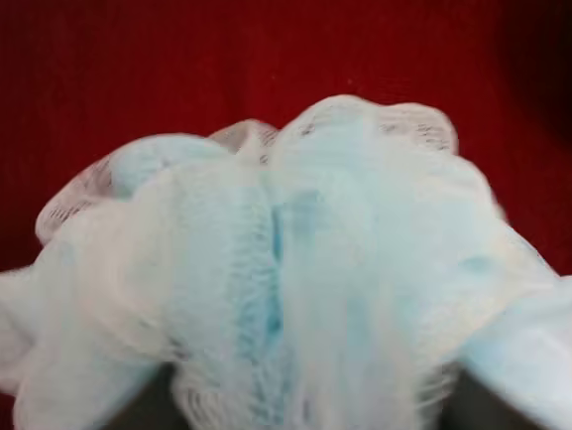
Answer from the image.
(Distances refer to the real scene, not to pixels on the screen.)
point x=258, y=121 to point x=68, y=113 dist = 71 millimeters
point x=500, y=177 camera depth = 228 millimeters
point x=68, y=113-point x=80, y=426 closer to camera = point x=80, y=426
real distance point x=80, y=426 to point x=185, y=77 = 171 millimeters
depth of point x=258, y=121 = 228 millimeters
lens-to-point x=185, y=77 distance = 231 millimeters
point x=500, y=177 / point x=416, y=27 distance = 66 millimeters
